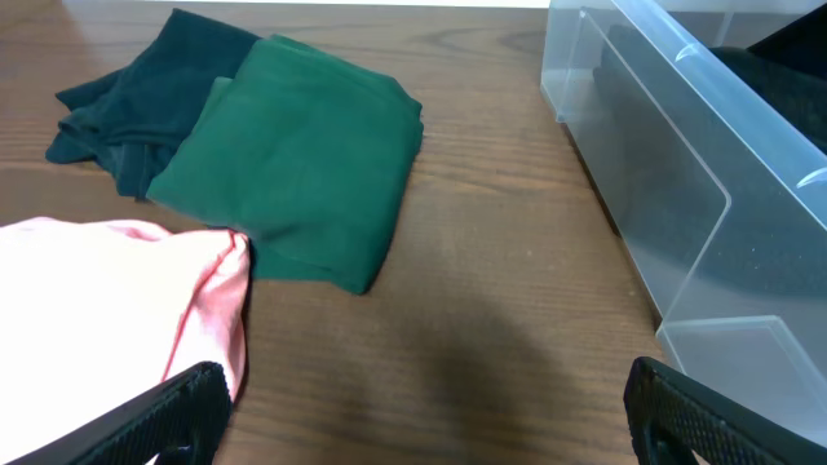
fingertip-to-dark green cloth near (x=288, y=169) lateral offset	Left: 7 centimeters
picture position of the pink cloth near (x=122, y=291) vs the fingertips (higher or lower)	Higher
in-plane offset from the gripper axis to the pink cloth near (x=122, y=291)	Left: 14 centimeters and down: 4 centimeters
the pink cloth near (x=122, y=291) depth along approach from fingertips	10 centimeters
